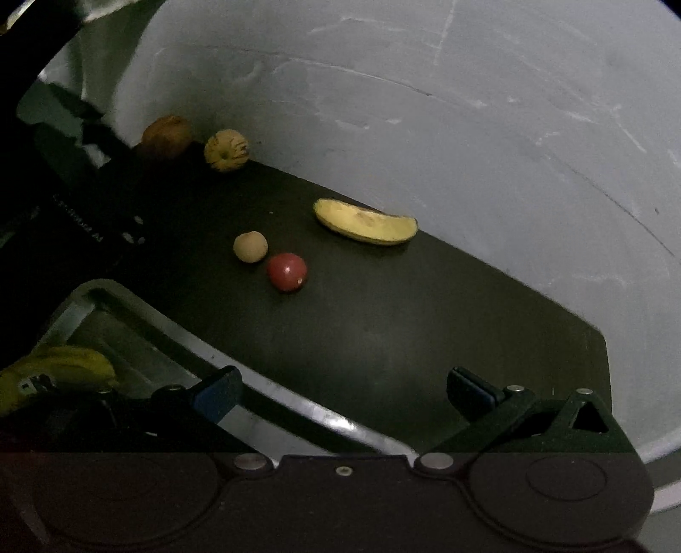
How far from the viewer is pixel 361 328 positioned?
261mm

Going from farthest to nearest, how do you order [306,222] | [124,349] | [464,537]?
[306,222] > [124,349] > [464,537]

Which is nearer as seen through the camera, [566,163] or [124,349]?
[124,349]

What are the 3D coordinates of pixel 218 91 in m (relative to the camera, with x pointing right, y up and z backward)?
(-0.160, 0.243, -0.313)

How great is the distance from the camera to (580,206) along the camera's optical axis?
0.26 metres

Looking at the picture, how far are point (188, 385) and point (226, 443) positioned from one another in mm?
161

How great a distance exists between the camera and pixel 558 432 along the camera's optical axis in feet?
0.20

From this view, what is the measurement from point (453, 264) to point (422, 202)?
0.249 feet

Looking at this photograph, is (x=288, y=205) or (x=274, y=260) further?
(x=288, y=205)

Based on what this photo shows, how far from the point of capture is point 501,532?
0.111ft

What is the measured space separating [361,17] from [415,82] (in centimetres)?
8.2

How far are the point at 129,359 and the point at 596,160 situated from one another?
435mm

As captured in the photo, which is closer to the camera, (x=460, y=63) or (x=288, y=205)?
(x=460, y=63)

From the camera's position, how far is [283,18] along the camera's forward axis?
22.8 centimetres

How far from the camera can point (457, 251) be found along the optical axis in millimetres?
346

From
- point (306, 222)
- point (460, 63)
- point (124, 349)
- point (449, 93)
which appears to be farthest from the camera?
point (306, 222)

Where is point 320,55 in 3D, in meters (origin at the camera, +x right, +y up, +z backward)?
(-0.029, 0.230, -0.252)

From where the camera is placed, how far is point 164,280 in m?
0.24

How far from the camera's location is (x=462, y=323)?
0.943 ft

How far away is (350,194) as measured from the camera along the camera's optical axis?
362 mm

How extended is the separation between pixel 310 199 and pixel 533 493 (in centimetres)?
33.9

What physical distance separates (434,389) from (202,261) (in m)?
0.22

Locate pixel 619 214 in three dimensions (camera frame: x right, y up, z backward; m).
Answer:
(0.283, 0.080, -0.240)
